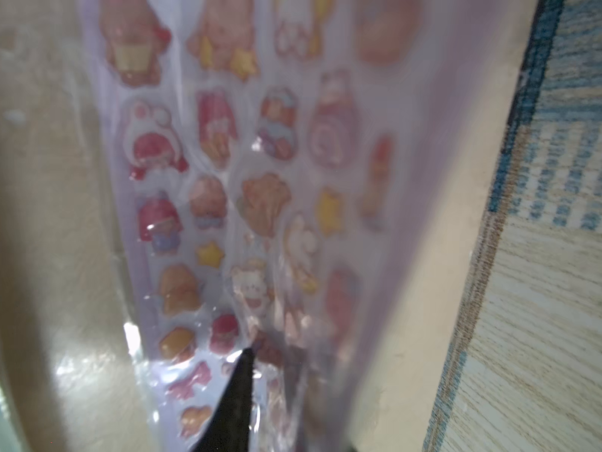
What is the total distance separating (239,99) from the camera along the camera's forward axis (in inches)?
2.83

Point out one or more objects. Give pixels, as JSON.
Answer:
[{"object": "lilac sheet", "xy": [269, 175]}]

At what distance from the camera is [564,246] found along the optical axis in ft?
0.661

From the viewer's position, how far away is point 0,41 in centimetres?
4.7

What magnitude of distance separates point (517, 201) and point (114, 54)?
270 millimetres

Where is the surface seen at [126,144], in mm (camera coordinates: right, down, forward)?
(-45, -20, 61)

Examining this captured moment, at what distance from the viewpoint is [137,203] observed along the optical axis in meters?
0.066

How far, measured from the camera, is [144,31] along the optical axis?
5.8cm

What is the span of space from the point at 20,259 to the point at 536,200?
0.291 m

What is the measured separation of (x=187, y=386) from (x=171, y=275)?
0.145 feet

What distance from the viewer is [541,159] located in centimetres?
20.4

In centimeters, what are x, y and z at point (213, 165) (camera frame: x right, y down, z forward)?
(-2.6, -1.7, 7.3)

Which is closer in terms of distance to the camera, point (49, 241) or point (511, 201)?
point (49, 241)

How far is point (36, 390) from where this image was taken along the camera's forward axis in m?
0.068

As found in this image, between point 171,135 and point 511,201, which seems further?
point 511,201

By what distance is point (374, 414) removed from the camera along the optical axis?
0.612ft

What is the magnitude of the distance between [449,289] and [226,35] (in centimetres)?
19.0
